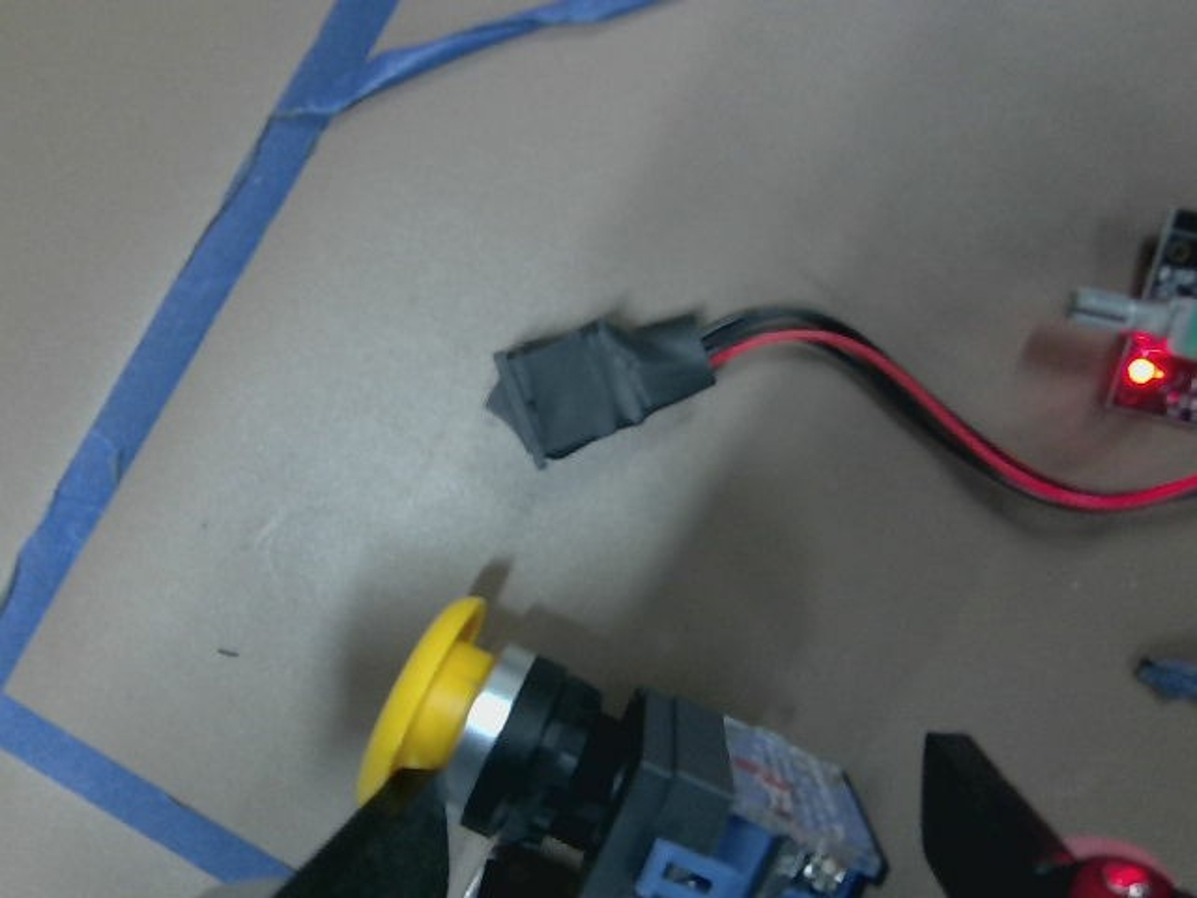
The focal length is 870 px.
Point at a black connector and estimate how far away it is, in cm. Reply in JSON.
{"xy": [591, 382], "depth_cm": 14.7}
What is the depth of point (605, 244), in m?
0.159
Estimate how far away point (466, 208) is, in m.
0.159
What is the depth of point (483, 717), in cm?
13.2
